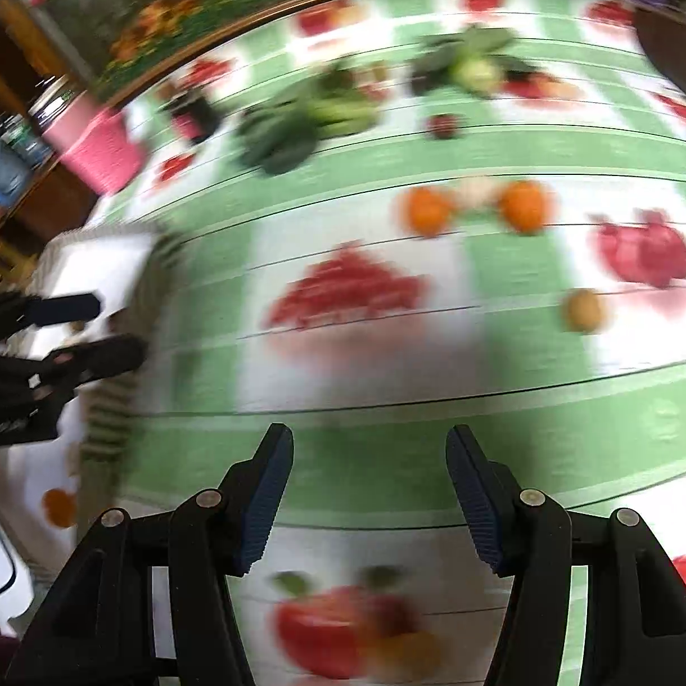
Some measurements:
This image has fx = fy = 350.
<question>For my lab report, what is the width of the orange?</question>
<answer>The orange is approximately 30mm in width.</answer>
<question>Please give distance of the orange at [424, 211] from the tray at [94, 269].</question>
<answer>Between the orange and the tray, the distance is 327mm.</answer>
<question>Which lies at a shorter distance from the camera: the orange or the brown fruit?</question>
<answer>In this photo, of the orange and the brown fruit, the one closer to the camera is the brown fruit.</answer>
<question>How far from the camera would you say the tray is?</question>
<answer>Seen from the camera, the tray lies at a depth of 270mm.</answer>
